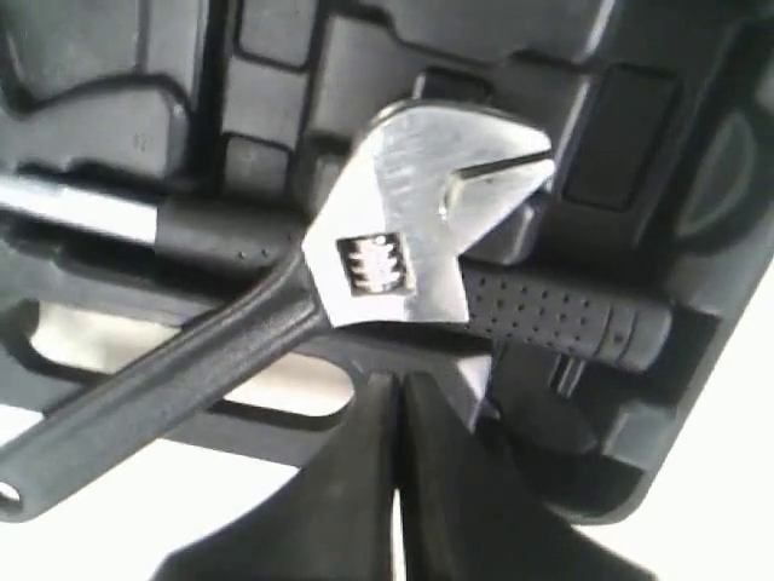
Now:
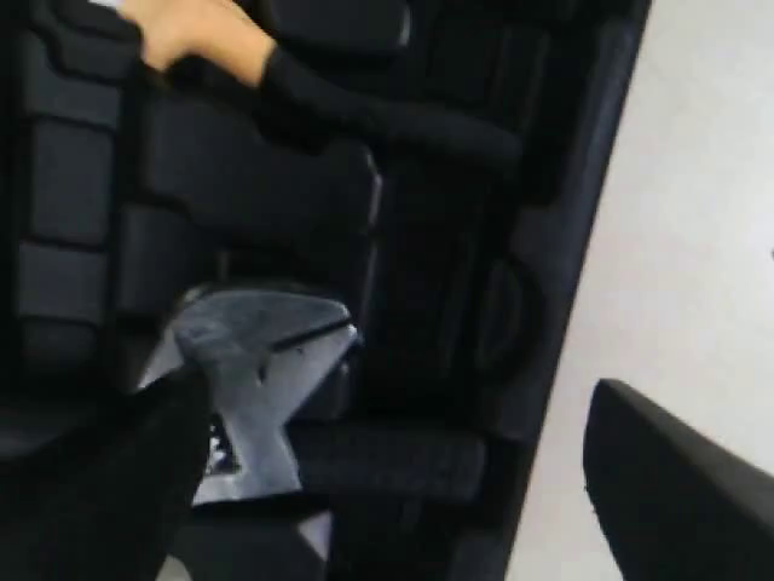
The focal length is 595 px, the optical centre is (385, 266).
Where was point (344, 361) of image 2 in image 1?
[529, 205]
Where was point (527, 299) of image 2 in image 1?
[760, 153]
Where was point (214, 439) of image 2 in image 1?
[391, 260]
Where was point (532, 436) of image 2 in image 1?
[733, 313]
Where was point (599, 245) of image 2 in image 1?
out of view
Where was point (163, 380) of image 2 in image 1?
on the gripper
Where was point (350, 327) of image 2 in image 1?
[546, 162]
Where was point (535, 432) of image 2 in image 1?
[737, 310]
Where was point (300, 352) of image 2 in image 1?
[489, 183]
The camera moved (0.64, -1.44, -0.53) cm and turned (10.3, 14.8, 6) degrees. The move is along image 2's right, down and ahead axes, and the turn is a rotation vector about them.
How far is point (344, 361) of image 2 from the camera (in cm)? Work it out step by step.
In image 1: (529, 205)
Lens distortion: small
With the camera's turn undone = (529, 205) rotated by (-10.3, -14.8, -6) degrees = (371, 307)
Shift in y = 307 - 361 = -54 px
Pixels from centre = 307 - 266 = 41 px
Depth = (focal length × move down - pixels from centre × move ahead) / shift = (595 × (-1.44) - 41 × (-0.53)) / (-54) = (-856.8 - (-21.73)) / (-54) = -835.07 / (-54) = 15.5 cm
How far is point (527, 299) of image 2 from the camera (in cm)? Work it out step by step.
In image 1: (760, 153)
Lens distortion: small
With the camera's turn undone = (760, 153) rotated by (-10.3, -14.8, -6) degrees = (560, 242)
Shift in y = 242 - 299 = -57 px
Pixels from centre = 242 - 266 = -24 px
Depth = (focal length × move down - pixels from centre × move ahead) / shift = (595 × (-1.44) - (-24) × (-0.53)) / (-57) = (-856.8 - 12.72) / (-57) = -869.52 / (-57) = 15.3 cm
